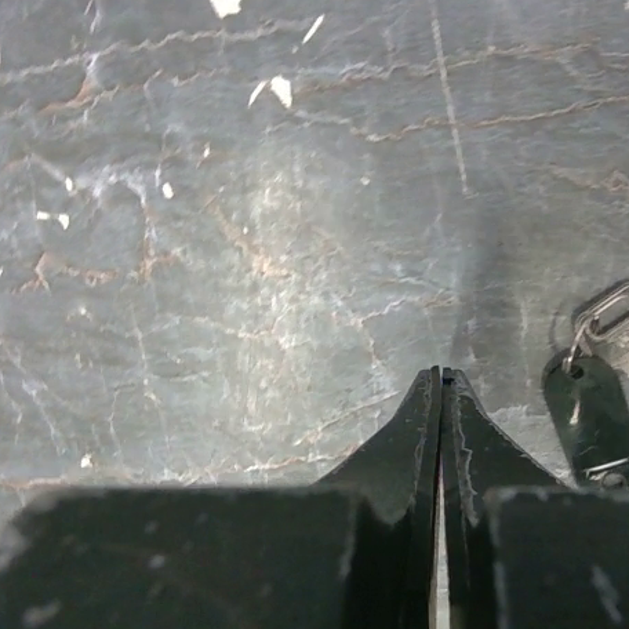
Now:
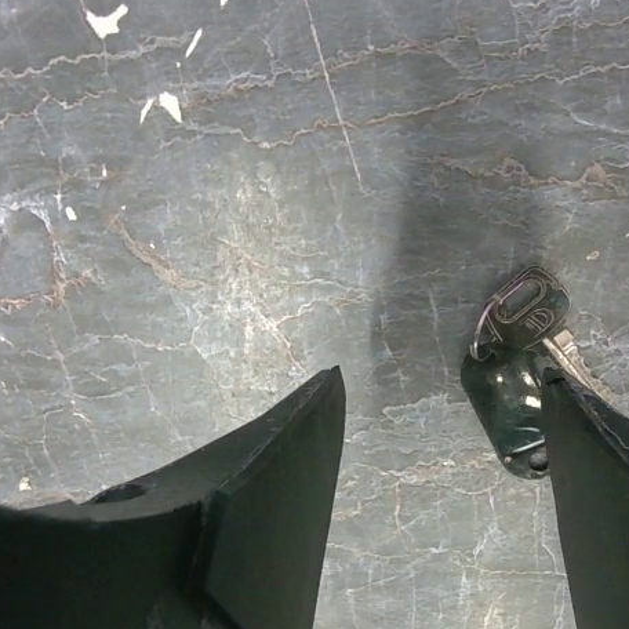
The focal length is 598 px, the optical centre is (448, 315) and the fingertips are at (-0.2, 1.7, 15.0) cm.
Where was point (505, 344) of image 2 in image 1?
[593, 360]
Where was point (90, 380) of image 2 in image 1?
[165, 360]
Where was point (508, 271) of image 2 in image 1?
[603, 287]
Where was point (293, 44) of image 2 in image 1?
[412, 39]
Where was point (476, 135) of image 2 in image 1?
[587, 146]
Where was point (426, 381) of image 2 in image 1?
[507, 391]
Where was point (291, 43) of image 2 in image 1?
[411, 37]
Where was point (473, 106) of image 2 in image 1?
[588, 117]
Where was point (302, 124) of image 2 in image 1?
[413, 120]
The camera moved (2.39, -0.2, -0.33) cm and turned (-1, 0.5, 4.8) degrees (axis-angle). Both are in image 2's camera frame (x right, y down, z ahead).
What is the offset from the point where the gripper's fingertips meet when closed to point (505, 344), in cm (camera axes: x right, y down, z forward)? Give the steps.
Match in image 1: (593, 360)
Lens distortion: small
Corrected for the turn = (593, 360) rotated by (1, -0.5, -4.8) degrees = (590, 337)
Disparity in x = 590 - 505 = 85 px
Pixels from centre = 590 - 448 = 142 px
Depth = (focal length · move right - pixels from centre · move ahead) / disparity = (598 · 2.39 - 142 · (-0.33)) / 85 = (1429.22 - (-46.86)) / 85 = 1476.08 / 85 = 17.4 cm
Right of the camera = (x - centre x) · depth / focal length = (505 - 448) · 17.4 / 598 = 1.7 cm
Down from the camera = (y - centre y) · depth / focal length = (344 - 315) · 17.4 / 598 = 0.8 cm
Offset = (right, down, depth) - fingertips = (1.7, 0.8, 17.4) - (-0.2, 1.7, 15.0) = (1.9, -0.9, 2.4) cm
If I closed now, would that point be between the fingertips? no
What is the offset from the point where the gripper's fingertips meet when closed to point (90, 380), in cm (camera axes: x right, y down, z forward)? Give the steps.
Match in image 1: (165, 360)
Lens distortion: small
Corrected for the turn = (165, 360) rotated by (1, -0.5, -4.8) degrees = (163, 373)
Disparity in x = 163 - 90 = 73 px
Pixels from centre = 163 - 448 = -285 px
Depth = (focal length · move right - pixels from centre · move ahead) / disparity = (598 · 2.39 - (-285) · (-0.33)) / 73 = (1429.22 - 94.05) / 73 = 1335.17 / 73 = 18.3 cm
Right of the camera = (x - centre x) · depth / focal length = (90 - 448) · 18.3 / 598 = -11.0 cm
Down from the camera = (y - centre y) · depth / focal length = (380 - 315) · 18.3 / 598 = 2.0 cm
Offset = (right, down, depth) - fingertips = (-11.0, 2.0, 18.3) - (-0.2, 1.7, 15.0) = (-10.8, 0.3, 3.3) cm
If I closed now, would that point be between the fingertips? no
